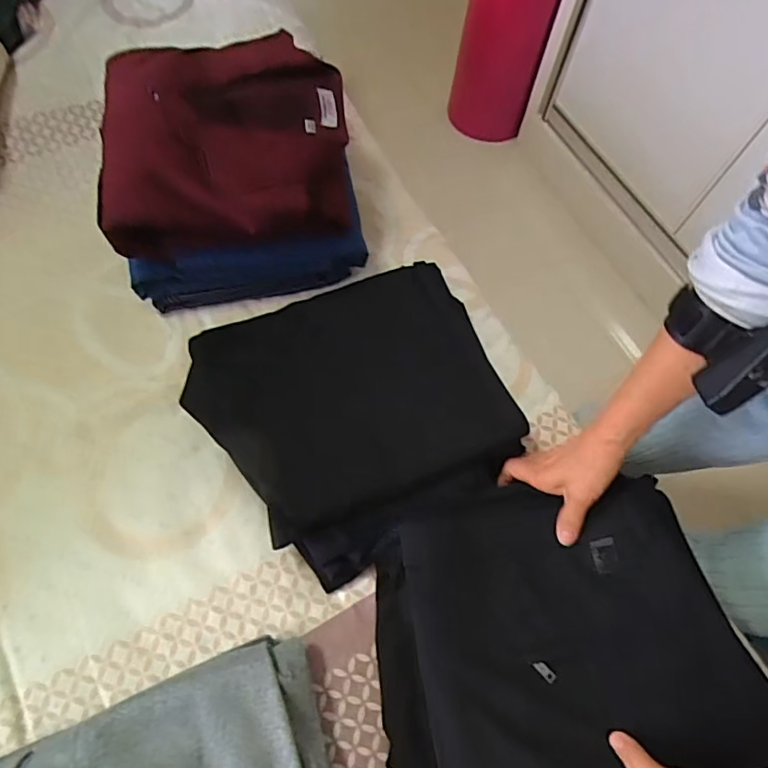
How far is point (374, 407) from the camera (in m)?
0.534
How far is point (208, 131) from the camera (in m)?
0.555
